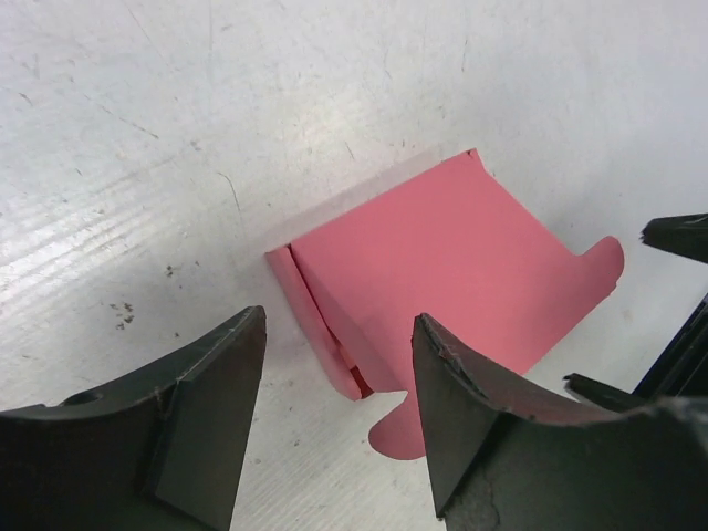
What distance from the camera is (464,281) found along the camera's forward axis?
0.185 m

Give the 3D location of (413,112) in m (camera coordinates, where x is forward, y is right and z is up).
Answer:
(0.253, 0.036, 0.092)

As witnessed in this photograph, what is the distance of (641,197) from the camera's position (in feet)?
1.186

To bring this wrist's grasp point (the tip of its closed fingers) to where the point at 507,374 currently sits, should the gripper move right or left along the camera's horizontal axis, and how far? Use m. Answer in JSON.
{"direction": "right", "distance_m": 0.037}

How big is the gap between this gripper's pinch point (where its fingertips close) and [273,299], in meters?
0.072

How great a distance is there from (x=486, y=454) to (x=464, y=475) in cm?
1.6

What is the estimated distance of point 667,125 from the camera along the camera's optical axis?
0.381 metres

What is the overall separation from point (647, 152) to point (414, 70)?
24.4 centimetres

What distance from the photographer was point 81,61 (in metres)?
0.176

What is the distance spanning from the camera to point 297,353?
0.218 meters

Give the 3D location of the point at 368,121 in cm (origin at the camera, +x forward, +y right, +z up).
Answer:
(23.9, 0.9, 8.2)

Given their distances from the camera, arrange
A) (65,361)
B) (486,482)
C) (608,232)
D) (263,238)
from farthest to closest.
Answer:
(608,232), (263,238), (65,361), (486,482)

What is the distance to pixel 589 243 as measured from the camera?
328 millimetres

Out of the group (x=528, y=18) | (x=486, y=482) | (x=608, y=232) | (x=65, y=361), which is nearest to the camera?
(x=486, y=482)

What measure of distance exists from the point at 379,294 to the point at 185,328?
3.47 inches

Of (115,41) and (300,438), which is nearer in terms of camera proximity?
(115,41)

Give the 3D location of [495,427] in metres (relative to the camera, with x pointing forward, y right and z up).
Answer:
(0.061, 0.020, -0.022)

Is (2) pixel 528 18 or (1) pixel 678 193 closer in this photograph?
(2) pixel 528 18

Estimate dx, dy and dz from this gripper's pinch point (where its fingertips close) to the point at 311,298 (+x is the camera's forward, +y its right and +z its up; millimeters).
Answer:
(50, -13, 4)

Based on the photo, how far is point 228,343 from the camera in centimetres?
11.0

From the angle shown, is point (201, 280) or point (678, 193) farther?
point (678, 193)

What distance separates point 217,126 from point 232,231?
49mm

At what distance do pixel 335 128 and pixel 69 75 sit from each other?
0.393ft

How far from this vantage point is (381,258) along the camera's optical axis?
0.633 ft

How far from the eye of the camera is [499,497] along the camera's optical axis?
0.063m

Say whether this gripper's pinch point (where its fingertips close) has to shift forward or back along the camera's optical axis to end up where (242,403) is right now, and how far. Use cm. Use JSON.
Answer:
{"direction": "back", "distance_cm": 2.6}

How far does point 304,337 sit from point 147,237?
0.286ft
